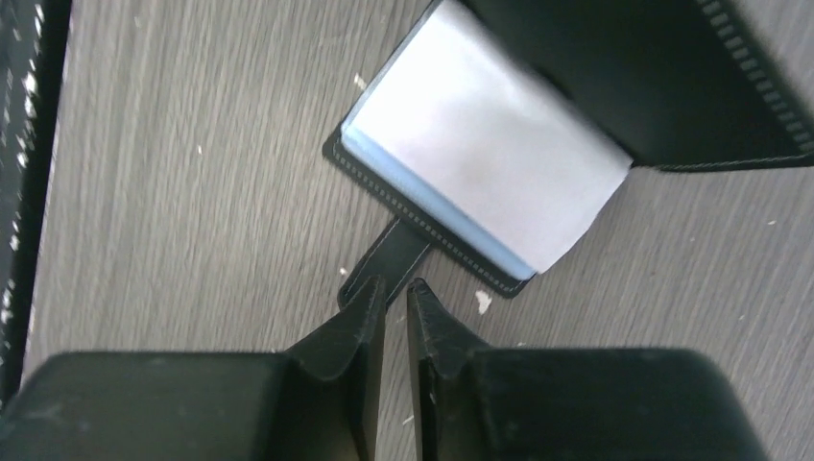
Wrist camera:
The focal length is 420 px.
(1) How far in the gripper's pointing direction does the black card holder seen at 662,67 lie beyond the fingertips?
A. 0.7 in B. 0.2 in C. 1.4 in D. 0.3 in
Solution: A
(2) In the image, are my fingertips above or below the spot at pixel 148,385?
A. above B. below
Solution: A
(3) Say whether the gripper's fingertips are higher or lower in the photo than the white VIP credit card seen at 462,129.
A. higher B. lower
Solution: B
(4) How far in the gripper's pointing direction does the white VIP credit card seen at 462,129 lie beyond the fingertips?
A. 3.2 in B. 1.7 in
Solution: B
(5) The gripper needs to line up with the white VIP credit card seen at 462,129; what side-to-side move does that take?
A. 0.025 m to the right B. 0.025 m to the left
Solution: A
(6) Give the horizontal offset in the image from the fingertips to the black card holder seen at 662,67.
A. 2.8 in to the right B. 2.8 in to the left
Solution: A
